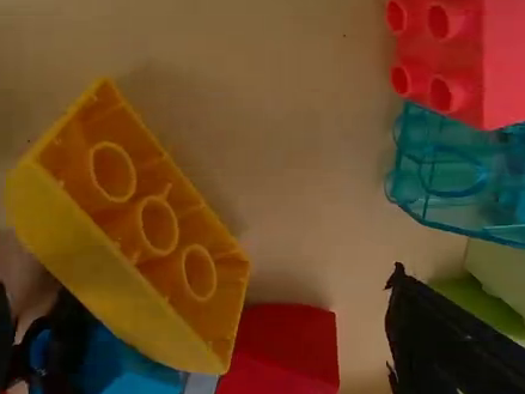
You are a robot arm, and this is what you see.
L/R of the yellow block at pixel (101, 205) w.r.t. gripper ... Left
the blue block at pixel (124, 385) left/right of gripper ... Left
